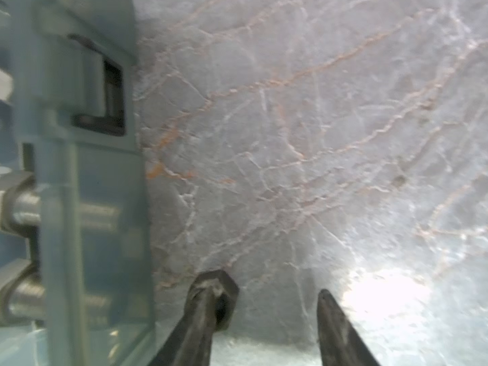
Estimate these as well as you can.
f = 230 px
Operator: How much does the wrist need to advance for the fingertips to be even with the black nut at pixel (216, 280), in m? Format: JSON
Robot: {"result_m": 0.009}
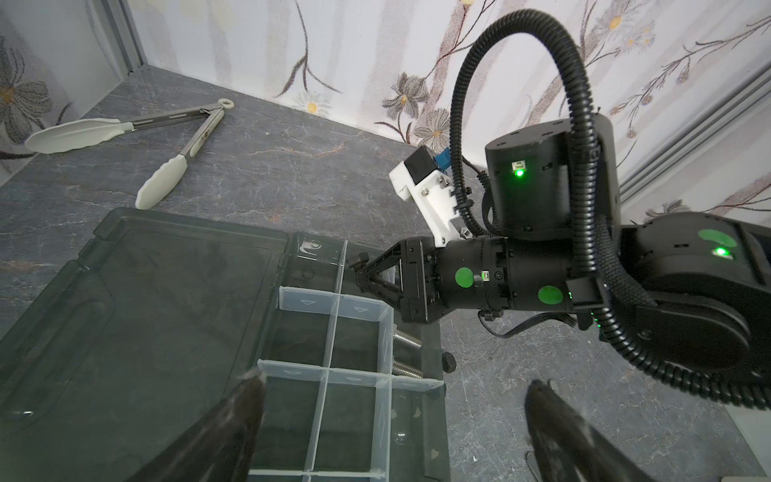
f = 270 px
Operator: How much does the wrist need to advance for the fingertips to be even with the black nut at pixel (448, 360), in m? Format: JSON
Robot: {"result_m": 0.186}
